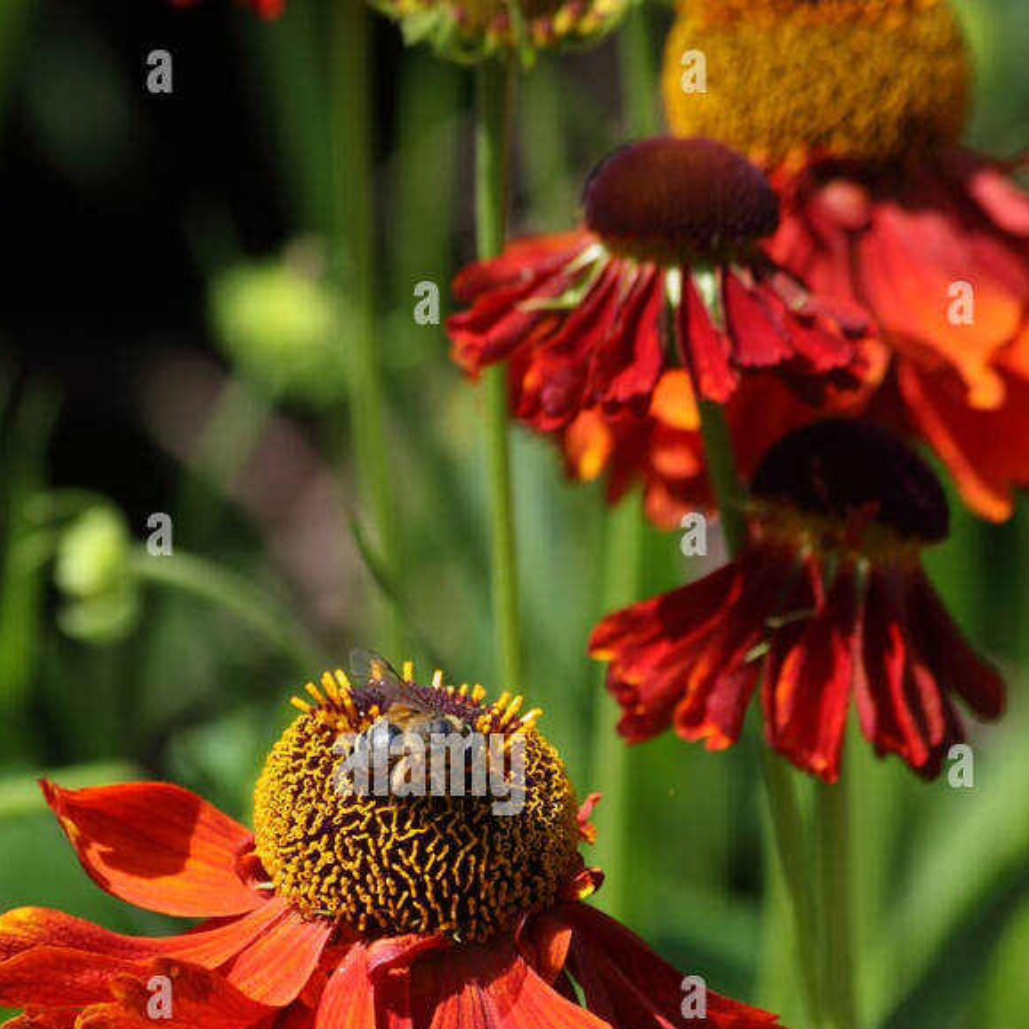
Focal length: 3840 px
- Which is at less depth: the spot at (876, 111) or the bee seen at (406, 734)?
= bee seen at (406, 734)
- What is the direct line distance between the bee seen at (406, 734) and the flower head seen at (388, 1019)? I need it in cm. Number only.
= 1.8
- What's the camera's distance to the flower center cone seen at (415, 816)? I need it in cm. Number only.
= 23.1
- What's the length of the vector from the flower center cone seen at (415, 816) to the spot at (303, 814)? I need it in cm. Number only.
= 0.9
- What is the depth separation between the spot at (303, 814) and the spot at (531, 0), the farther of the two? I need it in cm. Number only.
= 3.6
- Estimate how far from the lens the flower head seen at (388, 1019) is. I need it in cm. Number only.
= 23.6
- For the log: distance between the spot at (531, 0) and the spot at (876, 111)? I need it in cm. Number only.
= 3.2
